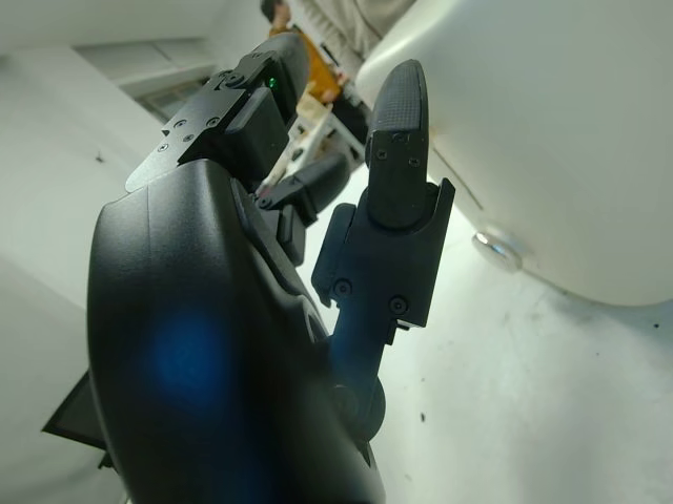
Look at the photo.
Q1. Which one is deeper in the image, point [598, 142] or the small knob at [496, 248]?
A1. small knob at [496, 248]

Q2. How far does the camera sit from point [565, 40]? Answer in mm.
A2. 86

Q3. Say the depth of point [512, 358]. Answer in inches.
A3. 6.8

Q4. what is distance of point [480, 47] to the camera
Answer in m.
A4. 0.099

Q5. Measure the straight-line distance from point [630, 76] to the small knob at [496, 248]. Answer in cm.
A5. 9.5

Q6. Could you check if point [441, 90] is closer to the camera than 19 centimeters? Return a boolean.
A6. true

